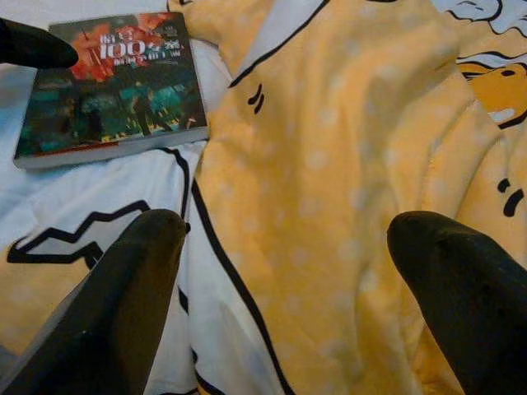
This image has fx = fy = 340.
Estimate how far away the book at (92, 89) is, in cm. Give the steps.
Real size ≈ 13.8 cm
Edges: (30, 98), (196, 76)
Apparent size = √((196 − 30)² + (98 − 76)²) = 167 px
Distance = focal length × real size / apparent size = 340 × 13.8 / 167 = 28.1 cm
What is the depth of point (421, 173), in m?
0.173
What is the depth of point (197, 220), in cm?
20.7
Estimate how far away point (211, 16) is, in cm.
35.2
